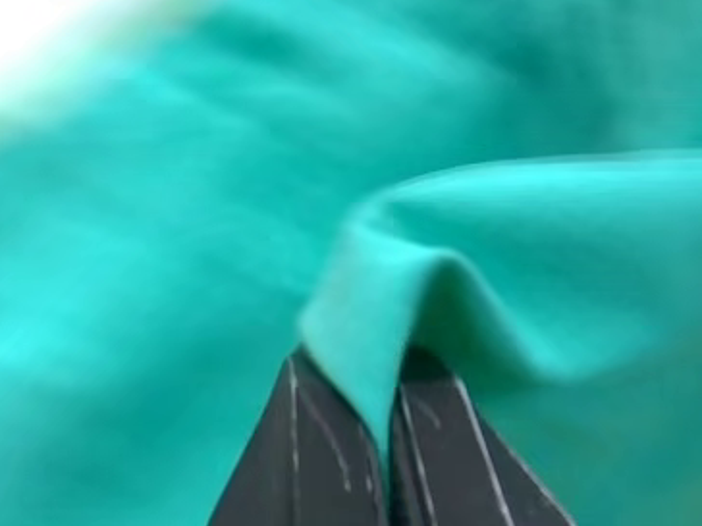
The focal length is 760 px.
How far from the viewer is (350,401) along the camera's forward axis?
2.81 inches

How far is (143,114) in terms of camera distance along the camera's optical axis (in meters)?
0.200

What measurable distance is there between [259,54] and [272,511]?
166mm

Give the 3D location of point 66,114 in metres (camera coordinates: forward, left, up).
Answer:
(0.199, 0.076, 0.040)

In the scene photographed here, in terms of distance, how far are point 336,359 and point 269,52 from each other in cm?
15.1

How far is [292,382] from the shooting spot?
0.073m

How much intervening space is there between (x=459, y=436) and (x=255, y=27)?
6.58 inches

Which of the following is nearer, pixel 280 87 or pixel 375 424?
pixel 375 424

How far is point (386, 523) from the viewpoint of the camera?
2.46 inches

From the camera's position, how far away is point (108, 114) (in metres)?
0.200

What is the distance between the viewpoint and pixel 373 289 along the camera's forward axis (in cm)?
7.9

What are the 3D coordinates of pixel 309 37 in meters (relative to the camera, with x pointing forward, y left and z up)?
(0.210, 0.012, 0.061)

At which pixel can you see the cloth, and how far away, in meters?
(427, 297), 0.080 meters

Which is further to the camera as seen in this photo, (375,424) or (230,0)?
(230,0)

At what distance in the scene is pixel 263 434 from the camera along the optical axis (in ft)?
0.228

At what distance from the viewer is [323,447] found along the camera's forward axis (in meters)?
0.067
